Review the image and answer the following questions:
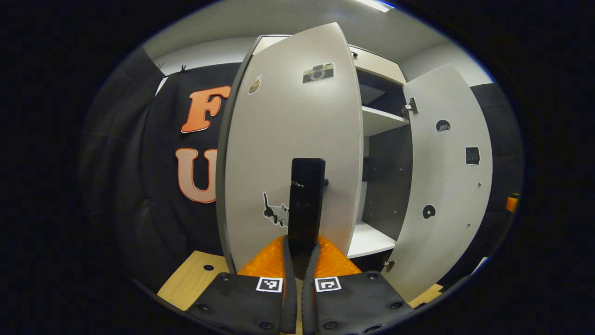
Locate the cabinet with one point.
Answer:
(379, 186)

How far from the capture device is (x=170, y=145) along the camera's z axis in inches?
12.78

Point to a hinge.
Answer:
(409, 106)

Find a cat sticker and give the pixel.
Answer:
(276, 213)

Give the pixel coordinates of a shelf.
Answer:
(379,121)
